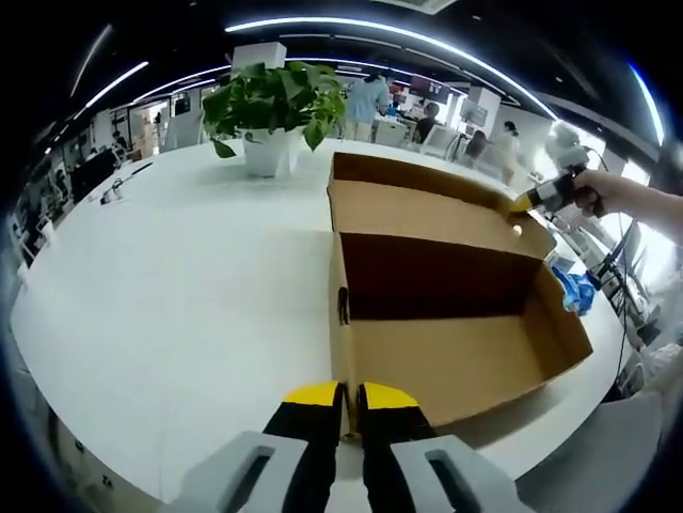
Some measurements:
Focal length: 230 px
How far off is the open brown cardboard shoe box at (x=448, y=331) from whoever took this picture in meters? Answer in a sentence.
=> The open brown cardboard shoe box at (x=448, y=331) lies at roughly 0.222 m from the camera.
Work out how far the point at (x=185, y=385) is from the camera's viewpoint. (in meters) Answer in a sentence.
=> Relative to the camera, the point at (x=185, y=385) sits at a depth of 0.153 m.
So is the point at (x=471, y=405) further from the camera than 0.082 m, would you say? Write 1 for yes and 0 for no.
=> 1
